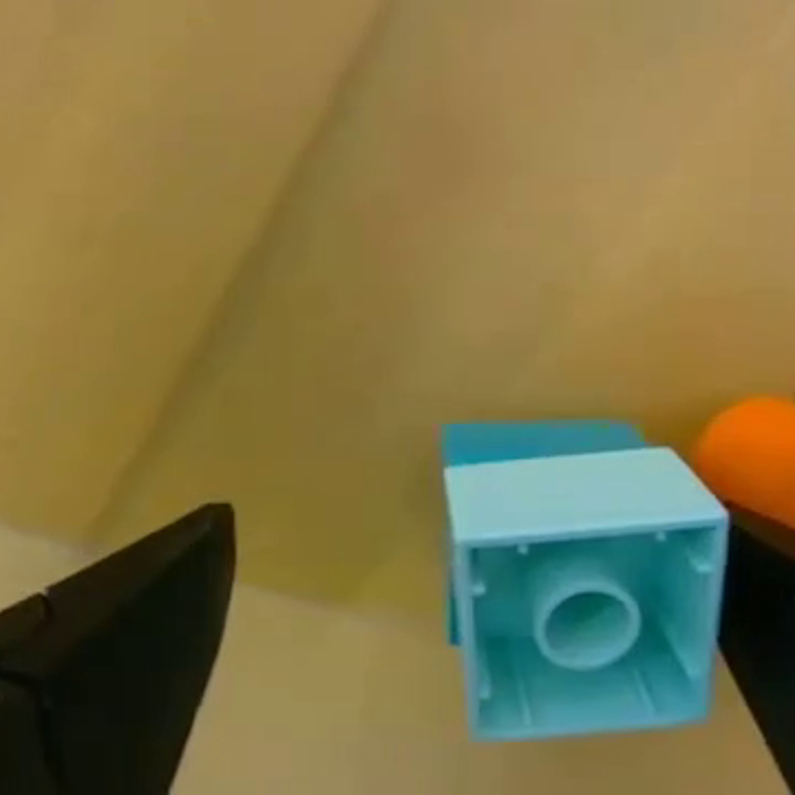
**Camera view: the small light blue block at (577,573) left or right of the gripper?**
right

